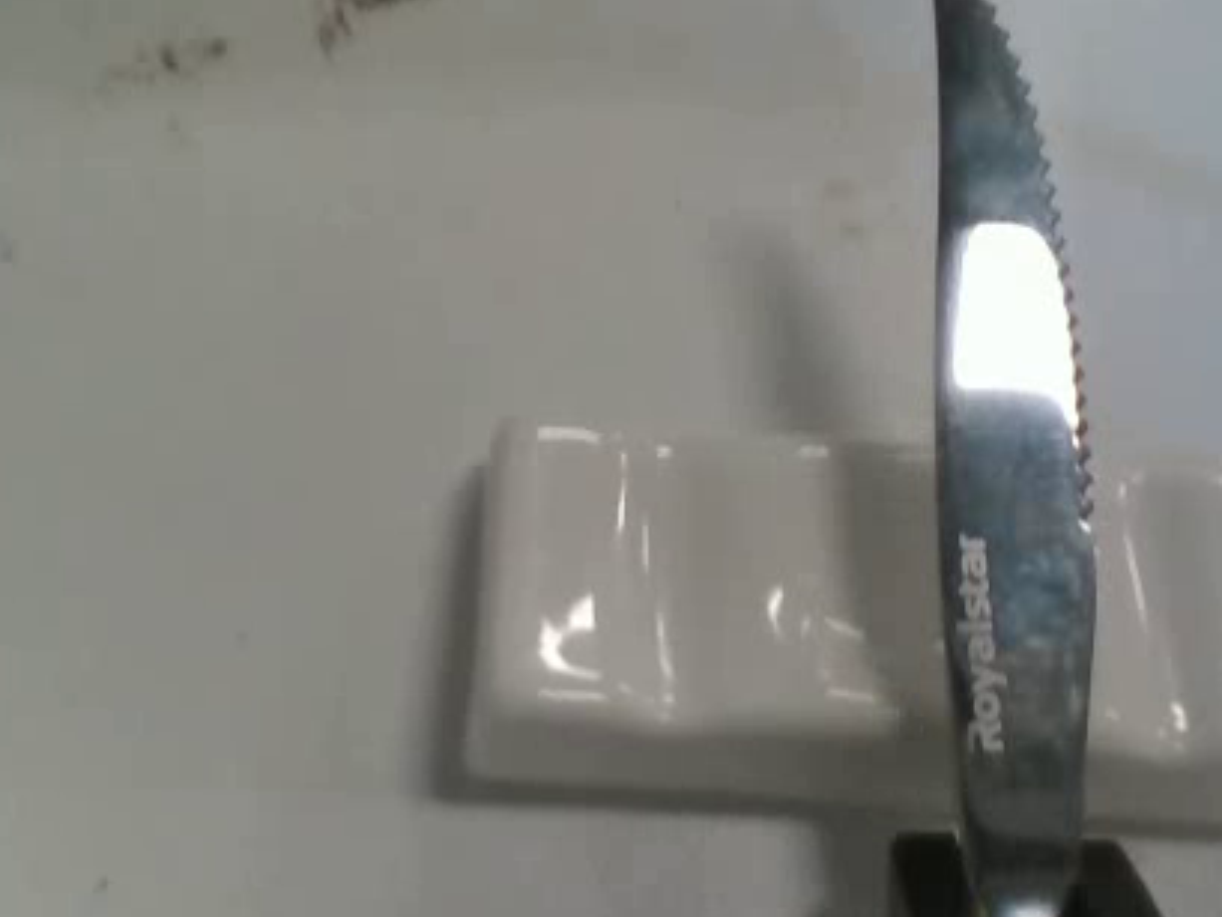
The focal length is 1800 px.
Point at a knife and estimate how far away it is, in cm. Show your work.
Location: (1011, 428)
Edge pixels: (940, 476), (1086, 470)
Apparent size = sqrt((1086 - 940)^2 + (476 - 470)^2) = 146 px
True size ≈ 1.4 cm
Depth = focal length * true size / apparent size = 1800 * 1.4 / 146 = 17.3 cm
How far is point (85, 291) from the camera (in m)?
0.23
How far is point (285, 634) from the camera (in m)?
0.22
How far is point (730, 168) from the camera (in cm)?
25.1
